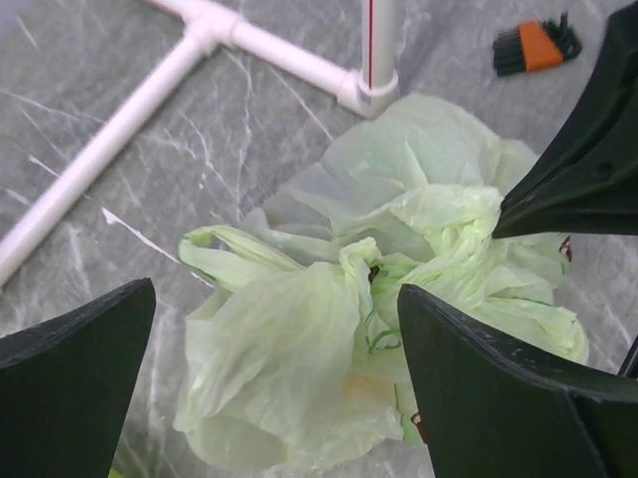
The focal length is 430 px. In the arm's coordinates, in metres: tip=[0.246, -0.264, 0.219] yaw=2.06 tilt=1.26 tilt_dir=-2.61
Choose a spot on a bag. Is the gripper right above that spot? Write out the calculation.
Bag: at (310, 338)
Where the gripper would land: (292, 317)
Offset right in the picture: about 0.007 m
Offset up in the picture: about -0.008 m
Picture right, in the arm's axes = (cos(yaw), sin(yaw)) = (cos(2.06), sin(2.06)) = (-0.470, 0.883)
Picture up, in the arm's axes = (-sin(yaw), cos(yaw)) = (-0.883, -0.470)
Move = offset right * picture right + offset up * picture up = 0.007 * (-0.470, 0.883) + (-0.008) * (-0.883, -0.470) = (0.004, 0.010) m
New position = tip + move = (0.246, -0.264) + (0.004, 0.010) = (0.250, -0.254) m
Distance to move = sqrt(0.004^2 + 0.010^2) = 0.011 m
Lined up (within 0.02 m)? 0.011 < 0.02, so yes
